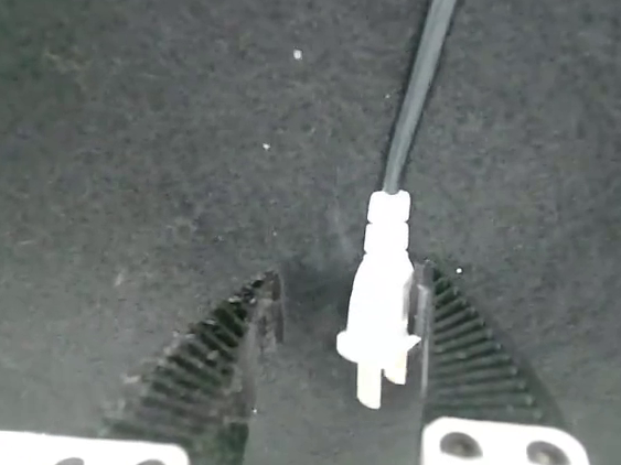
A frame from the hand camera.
measured depth of the spot at [426, 268]: 11.7 cm
real distance the white plug near [379, 305] to the spot at [426, 268]: 1.4 cm
distance between the spot at [441, 107] and the spot at [430, 255]: 3.5 cm
farther from camera (the spot at [485, 49] vs the spot at [430, 255]): the spot at [430, 255]
